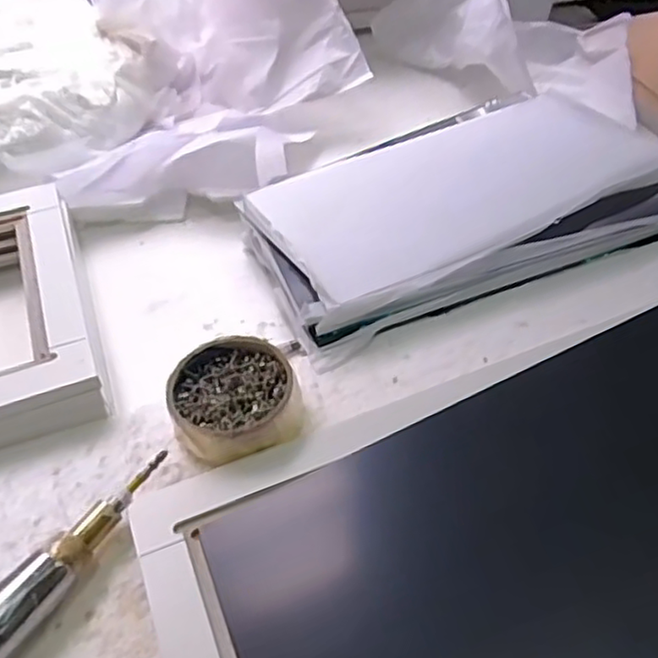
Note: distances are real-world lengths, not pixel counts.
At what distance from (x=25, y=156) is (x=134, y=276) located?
6.29 inches

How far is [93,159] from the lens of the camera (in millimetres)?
683

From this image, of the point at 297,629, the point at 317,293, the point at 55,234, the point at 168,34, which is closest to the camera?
the point at 317,293

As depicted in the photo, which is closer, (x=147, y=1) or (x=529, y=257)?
(x=529, y=257)

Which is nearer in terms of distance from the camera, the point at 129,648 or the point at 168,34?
the point at 129,648

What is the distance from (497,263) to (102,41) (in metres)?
0.523

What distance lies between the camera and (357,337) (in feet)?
1.675

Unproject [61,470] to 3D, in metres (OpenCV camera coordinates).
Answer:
(-0.178, 0.096, 0.456)

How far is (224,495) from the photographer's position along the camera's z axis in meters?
0.424

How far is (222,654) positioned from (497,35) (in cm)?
68.5

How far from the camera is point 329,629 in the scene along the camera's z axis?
1124 millimetres

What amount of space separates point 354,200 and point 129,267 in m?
0.217

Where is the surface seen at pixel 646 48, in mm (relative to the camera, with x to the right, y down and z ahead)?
(453, -398, 942)

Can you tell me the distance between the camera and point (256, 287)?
0.595m

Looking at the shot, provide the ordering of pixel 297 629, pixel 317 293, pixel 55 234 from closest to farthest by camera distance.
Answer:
pixel 317 293
pixel 55 234
pixel 297 629

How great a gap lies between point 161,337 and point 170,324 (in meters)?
0.016

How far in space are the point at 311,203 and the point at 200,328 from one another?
0.145 m

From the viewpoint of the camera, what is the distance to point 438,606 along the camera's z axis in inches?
42.92

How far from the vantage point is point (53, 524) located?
0.427 metres

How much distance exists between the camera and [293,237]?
562 mm

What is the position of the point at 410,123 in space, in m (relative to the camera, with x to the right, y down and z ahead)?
(0.095, -0.234, 0.774)

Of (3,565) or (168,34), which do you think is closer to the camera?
(3,565)

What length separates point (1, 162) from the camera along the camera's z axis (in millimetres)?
655
